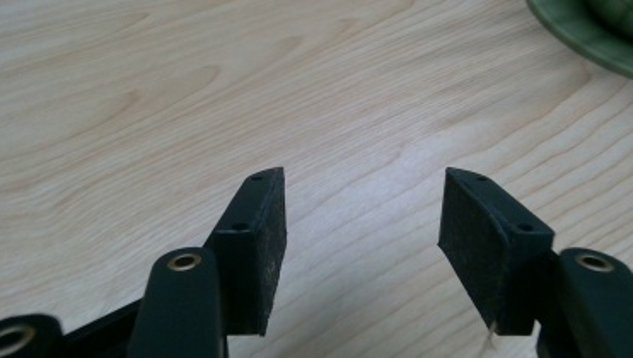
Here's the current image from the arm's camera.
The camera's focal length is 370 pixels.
Question: Judge whether pixel (45, 225) lies more than 8.8 centimeters away from the camera.
Answer: yes

Question: Please tell me whether pixel (174, 115) or pixel (220, 207) is farther from the camera.
Answer: pixel (174, 115)

Question: In this picture, how far from the camera is pixel (401, 282)?
Answer: 13.7 centimeters

Question: What's the range from the camera to pixel (154, 138)?
Answer: 17.0 centimeters

Question: which one closer to camera, pixel (331, 357) or pixel (355, 183)?
Answer: pixel (331, 357)

Question: Judging from the image, how far is pixel (331, 357) from pixel (220, 207)?
Answer: 7.2 centimeters

Question: what is distance between pixel (154, 138) and pixel (174, 115)
Answer: 1.6 centimeters

